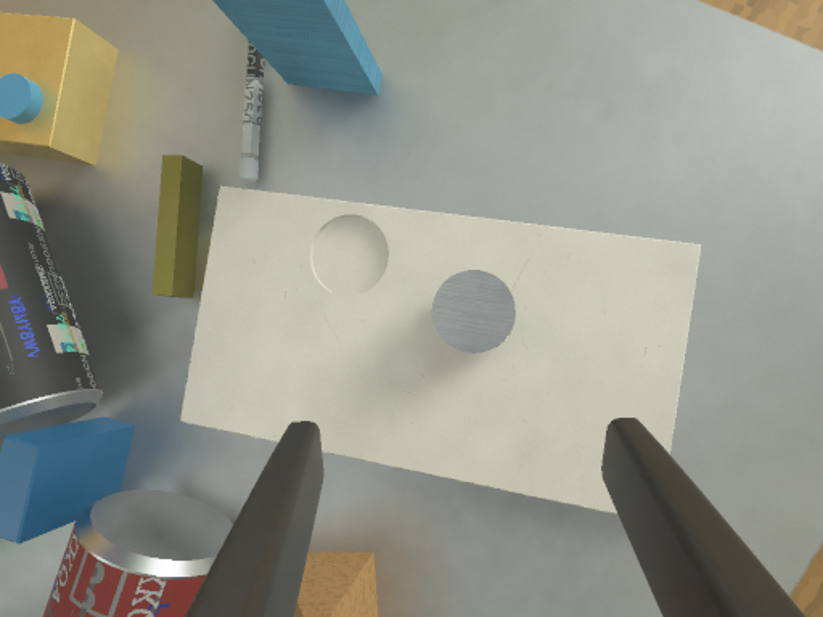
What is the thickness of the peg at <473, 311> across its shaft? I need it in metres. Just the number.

0.03

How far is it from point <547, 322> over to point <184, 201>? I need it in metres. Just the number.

0.17

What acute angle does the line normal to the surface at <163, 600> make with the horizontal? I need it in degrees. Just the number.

49

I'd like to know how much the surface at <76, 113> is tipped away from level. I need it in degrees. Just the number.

90

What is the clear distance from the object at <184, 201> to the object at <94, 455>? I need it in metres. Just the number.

0.07

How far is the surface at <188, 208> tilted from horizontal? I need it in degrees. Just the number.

90

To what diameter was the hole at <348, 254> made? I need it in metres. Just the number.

0.04

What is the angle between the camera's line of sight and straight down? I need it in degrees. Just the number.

11

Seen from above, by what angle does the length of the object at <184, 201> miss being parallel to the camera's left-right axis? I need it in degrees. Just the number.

87

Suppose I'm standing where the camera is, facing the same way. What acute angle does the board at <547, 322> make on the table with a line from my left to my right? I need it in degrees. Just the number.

9

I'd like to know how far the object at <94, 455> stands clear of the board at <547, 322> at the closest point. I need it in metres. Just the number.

0.03

